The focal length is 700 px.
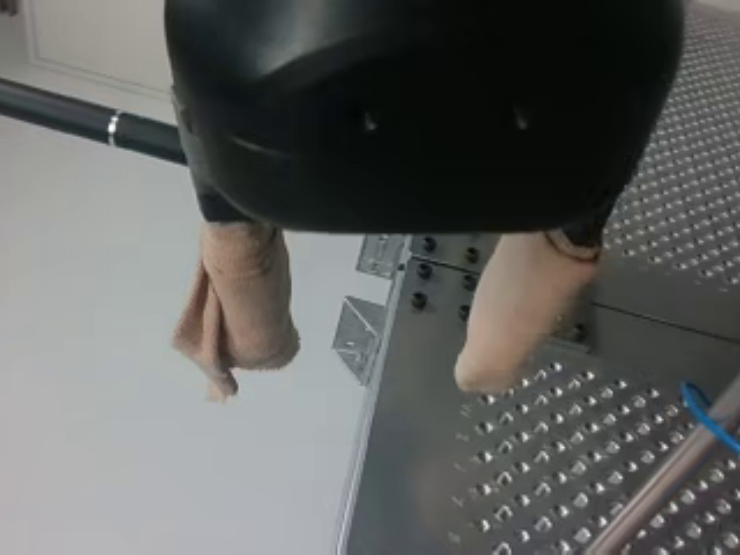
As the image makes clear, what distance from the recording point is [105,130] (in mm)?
578

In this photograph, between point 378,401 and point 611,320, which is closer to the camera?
point 378,401

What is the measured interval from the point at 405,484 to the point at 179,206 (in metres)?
1.280

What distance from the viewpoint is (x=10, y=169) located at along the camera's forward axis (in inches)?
59.31

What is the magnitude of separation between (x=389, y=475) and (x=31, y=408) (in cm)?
93.9

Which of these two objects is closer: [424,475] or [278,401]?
[424,475]

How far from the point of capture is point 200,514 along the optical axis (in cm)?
103.1

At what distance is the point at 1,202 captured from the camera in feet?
4.697

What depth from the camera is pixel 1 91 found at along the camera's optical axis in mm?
577

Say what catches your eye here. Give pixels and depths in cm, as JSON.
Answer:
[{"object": "small metal bracket", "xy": [357, 338], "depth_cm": 46.8}]

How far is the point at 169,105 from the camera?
1.786 m

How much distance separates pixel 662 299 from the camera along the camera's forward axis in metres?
0.505

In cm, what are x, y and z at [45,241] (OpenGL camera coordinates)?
(-64.3, 7.1, -137.8)

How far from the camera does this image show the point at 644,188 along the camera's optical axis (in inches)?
24.13

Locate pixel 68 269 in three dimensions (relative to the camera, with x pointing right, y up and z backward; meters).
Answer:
(-0.580, 0.016, -1.335)

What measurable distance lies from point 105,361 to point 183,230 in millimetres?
377

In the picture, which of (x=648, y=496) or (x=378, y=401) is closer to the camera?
(x=648, y=496)

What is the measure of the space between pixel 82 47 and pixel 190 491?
47.96 inches
